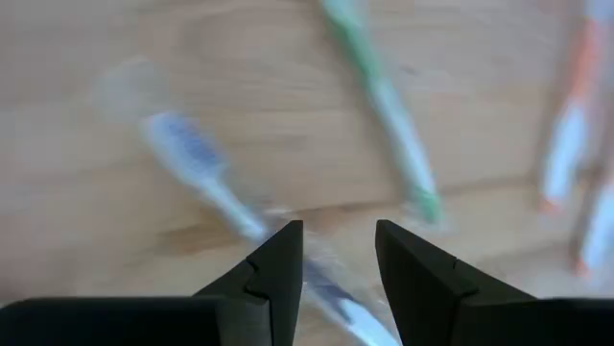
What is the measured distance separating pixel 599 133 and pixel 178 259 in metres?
0.271

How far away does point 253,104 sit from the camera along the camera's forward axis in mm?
137

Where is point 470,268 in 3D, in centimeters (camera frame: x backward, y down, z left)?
(-7.0, 2.1, -3.6)

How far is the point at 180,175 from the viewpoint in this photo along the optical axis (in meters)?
0.131

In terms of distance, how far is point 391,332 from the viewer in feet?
0.579

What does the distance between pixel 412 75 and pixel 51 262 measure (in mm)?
180

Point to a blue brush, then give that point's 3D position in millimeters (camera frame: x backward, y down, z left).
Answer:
(206,178), at (-134, 1, 44)

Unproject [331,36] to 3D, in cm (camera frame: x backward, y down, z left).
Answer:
(-14.3, -6.5, -1.0)

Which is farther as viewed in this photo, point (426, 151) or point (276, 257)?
point (426, 151)

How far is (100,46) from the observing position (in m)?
0.117

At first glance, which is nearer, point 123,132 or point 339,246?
point 123,132

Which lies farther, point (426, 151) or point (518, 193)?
point (518, 193)

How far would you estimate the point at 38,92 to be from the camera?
11.3 cm

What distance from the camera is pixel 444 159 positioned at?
0.563ft

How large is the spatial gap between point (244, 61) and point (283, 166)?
0.049 meters

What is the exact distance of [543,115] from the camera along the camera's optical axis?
0.190m

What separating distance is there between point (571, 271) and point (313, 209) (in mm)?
202

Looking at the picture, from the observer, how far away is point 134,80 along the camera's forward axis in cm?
12.1
